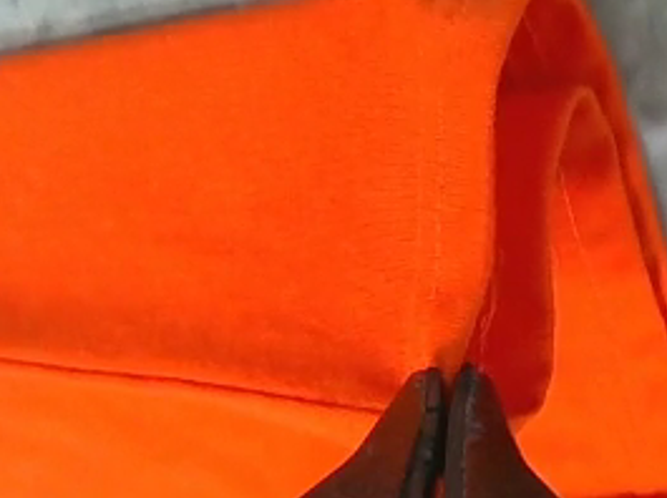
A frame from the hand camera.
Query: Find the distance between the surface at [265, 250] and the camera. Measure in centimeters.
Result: Its depth is about 20.8 cm.
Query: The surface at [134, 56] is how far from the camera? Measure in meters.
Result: About 0.195 m from the camera.
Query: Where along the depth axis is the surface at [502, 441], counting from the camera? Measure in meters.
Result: Approximately 0.112 m.
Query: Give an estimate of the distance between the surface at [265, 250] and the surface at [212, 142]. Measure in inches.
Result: Estimated: 1.0 in.
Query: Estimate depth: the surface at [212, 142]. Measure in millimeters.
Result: Around 200 mm.
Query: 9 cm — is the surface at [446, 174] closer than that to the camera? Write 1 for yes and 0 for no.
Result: 0
